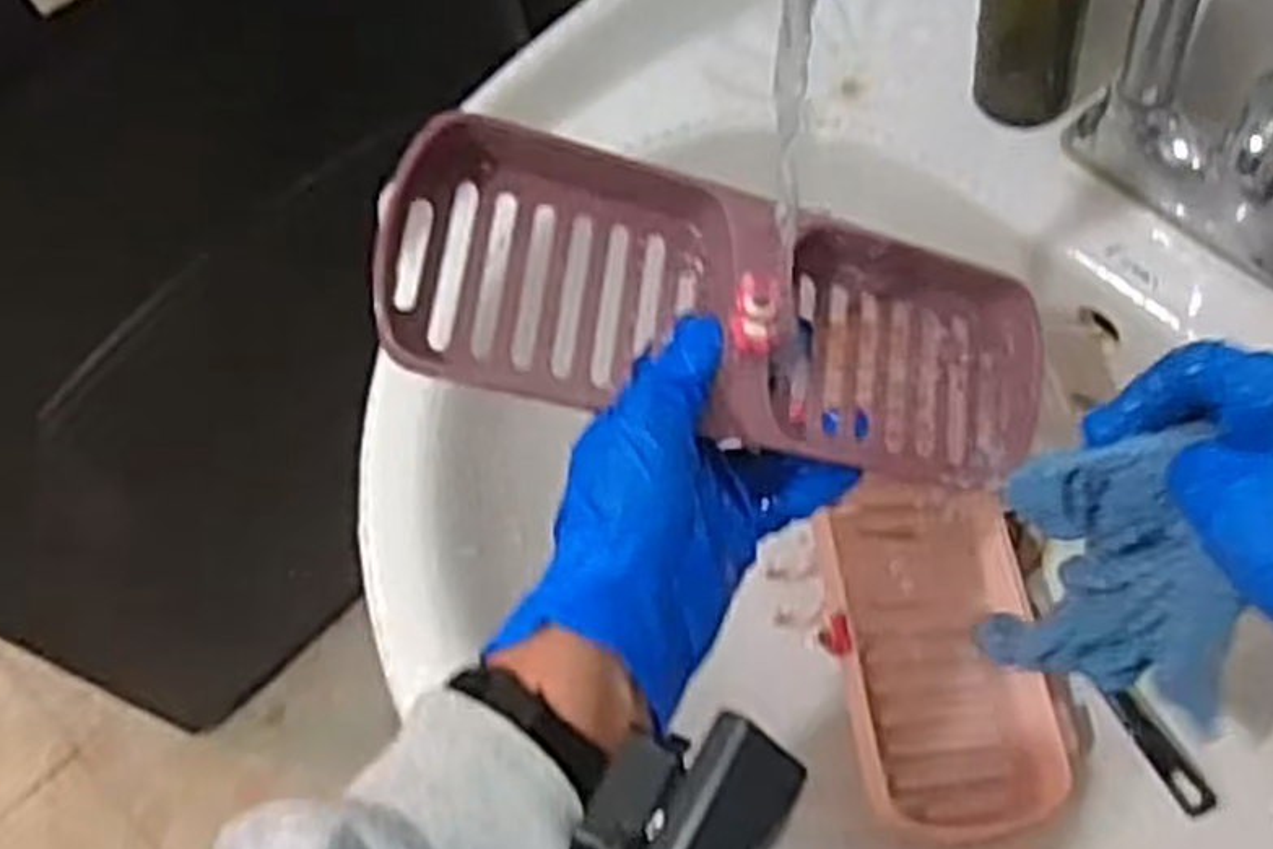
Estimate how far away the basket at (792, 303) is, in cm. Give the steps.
Endpoints: (375, 223), (1043, 395)
Actual size: about 25.4 cm
Size in pixels = sqrt((1043 - 375)^2 + (395 - 223)^2) = 690 px
Focal length: about 1270 px
Depth = focal length * actual size / size in pixels = 1270 * 25.4 / 690 = 46.8 cm
